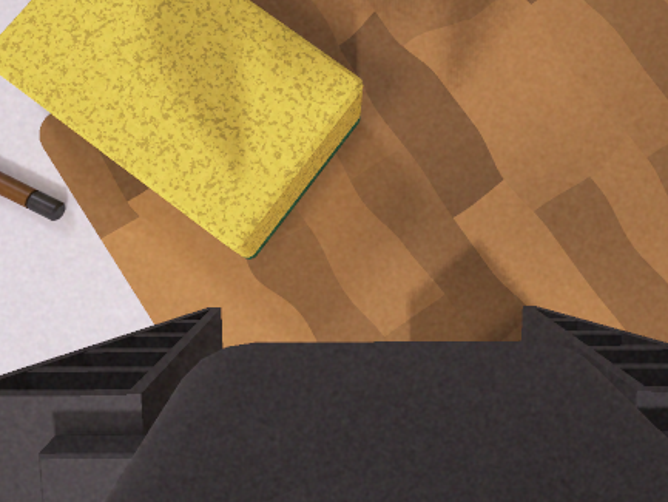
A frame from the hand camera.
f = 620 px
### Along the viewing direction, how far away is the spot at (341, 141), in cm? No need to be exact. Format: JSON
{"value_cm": 24}

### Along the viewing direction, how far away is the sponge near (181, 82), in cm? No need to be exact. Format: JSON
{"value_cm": 21}

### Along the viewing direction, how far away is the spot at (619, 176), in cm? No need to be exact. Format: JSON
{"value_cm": 25}

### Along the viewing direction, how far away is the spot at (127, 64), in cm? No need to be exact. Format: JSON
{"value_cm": 21}

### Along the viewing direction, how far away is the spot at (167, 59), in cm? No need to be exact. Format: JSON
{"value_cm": 21}

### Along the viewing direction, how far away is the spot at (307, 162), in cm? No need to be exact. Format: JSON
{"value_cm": 21}

